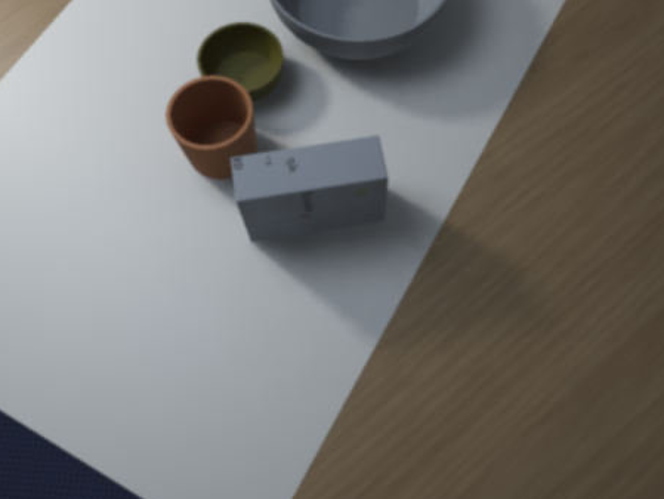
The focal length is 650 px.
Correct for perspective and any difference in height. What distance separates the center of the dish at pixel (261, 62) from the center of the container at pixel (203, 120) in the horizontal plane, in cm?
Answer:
6.8 cm
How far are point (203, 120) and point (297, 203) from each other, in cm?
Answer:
12.7 cm
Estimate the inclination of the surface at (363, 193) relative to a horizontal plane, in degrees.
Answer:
90 degrees
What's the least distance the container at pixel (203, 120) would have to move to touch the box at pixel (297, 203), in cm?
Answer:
2.0 cm
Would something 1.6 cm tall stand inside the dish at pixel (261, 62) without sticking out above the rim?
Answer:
Yes
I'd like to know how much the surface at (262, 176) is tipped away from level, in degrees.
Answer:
0 degrees
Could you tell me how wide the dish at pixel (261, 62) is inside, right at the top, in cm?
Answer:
6.2 cm
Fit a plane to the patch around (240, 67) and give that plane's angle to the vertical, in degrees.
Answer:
90 degrees
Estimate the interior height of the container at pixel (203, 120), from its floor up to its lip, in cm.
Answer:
4.6 cm
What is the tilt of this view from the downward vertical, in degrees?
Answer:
23 degrees
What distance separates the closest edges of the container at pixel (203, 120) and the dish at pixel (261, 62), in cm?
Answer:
0.6 cm
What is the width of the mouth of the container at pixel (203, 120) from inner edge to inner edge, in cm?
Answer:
5.5 cm
